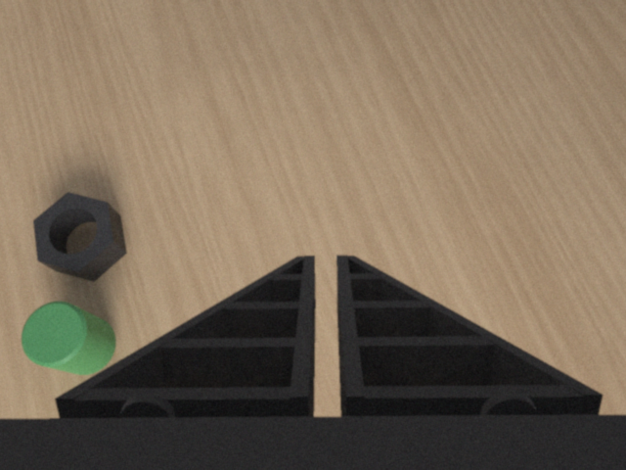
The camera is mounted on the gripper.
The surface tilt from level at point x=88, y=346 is 90 degrees.
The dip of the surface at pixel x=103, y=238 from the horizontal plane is 0 degrees.
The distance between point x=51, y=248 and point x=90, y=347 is 5.0cm.
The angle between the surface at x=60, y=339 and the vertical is 90 degrees.
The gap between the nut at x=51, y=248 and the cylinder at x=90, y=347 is 1.5cm.
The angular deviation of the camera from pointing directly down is 19 degrees.
